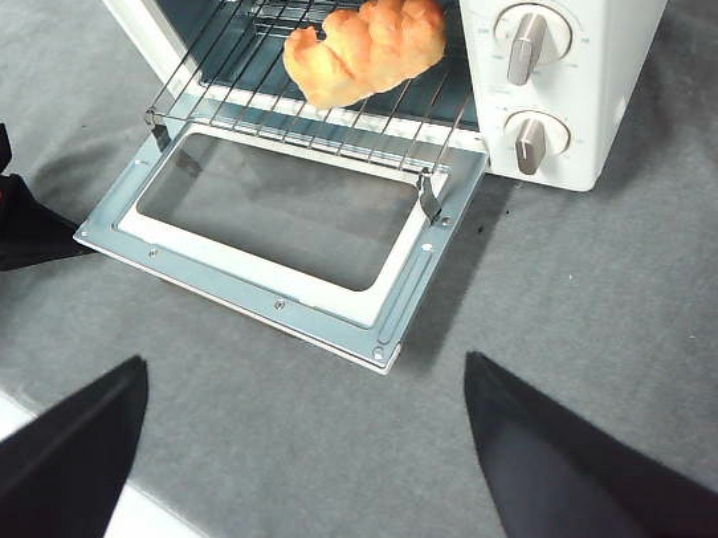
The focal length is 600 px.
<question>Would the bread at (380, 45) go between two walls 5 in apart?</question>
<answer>Yep</answer>
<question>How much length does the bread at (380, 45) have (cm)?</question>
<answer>10.1 cm</answer>
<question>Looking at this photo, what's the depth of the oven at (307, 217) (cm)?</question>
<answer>47.5 cm</answer>
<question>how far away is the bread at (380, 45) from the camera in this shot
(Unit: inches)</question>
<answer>14.8 in</answer>
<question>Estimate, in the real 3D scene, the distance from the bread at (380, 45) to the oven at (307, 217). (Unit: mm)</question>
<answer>152 mm</answer>
